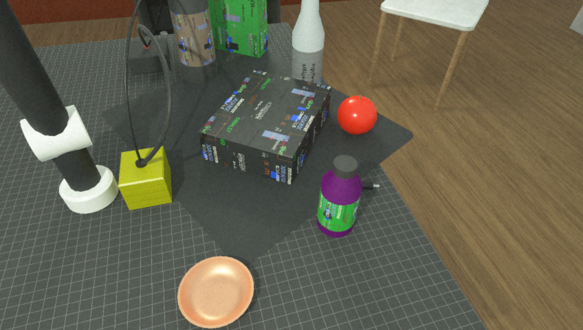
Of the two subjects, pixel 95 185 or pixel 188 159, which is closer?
pixel 95 185

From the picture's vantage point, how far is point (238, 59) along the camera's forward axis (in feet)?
2.834

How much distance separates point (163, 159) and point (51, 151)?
0.140 m

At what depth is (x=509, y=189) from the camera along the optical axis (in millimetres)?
1505

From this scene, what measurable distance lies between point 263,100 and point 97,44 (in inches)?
21.55

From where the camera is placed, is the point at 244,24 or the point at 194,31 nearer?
the point at 194,31

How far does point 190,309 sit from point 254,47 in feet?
2.057

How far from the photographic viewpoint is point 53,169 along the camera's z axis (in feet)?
1.948

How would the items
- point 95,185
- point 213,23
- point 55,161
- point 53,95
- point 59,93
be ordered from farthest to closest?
point 213,23 > point 59,93 > point 95,185 > point 55,161 > point 53,95

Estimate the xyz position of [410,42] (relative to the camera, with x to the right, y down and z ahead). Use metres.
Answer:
(0.815, -0.834, 2.440)

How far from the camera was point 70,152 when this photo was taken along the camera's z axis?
1.538 ft

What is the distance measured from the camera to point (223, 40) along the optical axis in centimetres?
87.5

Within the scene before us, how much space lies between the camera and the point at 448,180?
1.535 meters

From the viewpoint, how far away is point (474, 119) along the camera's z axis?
1842mm

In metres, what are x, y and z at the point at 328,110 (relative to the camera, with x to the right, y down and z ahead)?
(0.075, -0.109, 0.714)

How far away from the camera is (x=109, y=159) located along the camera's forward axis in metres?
0.613

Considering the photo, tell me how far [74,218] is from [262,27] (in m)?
0.566
